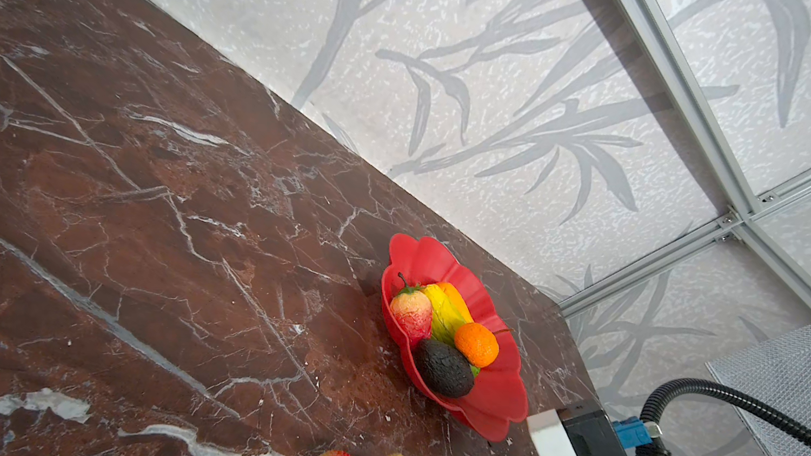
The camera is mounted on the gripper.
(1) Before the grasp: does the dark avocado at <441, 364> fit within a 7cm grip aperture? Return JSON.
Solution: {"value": true}
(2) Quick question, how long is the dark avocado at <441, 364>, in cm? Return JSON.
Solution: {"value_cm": 8.0}
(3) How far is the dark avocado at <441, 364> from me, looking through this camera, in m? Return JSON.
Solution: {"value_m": 0.395}
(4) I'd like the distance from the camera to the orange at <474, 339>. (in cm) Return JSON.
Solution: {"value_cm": 44.5}
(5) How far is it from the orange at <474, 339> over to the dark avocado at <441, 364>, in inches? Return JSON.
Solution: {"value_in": 2.9}
